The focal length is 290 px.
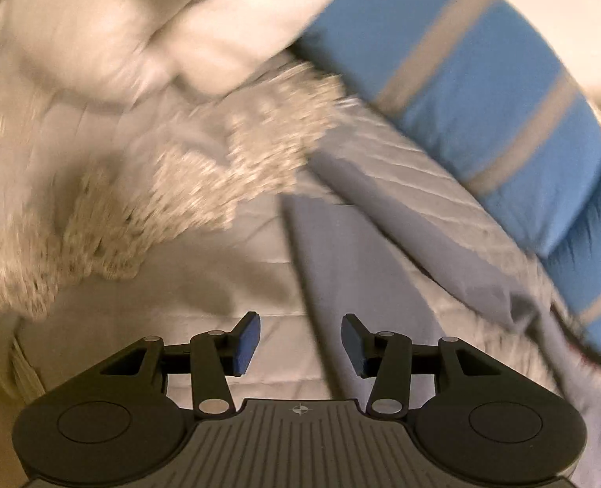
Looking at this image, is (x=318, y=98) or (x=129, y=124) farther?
(x=318, y=98)

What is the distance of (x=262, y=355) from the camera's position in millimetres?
192

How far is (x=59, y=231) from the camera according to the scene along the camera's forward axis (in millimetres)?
161

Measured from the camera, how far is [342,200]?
312 mm

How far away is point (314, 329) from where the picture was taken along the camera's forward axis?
0.22m

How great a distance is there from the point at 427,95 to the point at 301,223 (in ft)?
0.98

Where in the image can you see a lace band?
(175,195)

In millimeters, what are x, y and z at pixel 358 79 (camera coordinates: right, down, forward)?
(90, -255, 398)

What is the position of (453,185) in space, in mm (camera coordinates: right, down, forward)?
(257, -101, 441)

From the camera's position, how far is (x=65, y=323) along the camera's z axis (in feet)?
0.49

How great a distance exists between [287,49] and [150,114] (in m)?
0.27

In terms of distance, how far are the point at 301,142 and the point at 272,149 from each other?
0.161 ft

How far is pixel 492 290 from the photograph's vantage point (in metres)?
0.30

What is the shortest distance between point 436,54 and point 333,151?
0.23 meters

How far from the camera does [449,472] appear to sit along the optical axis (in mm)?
37

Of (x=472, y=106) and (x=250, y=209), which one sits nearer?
(x=250, y=209)

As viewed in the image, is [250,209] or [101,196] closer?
[101,196]

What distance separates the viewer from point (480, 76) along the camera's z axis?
323 millimetres
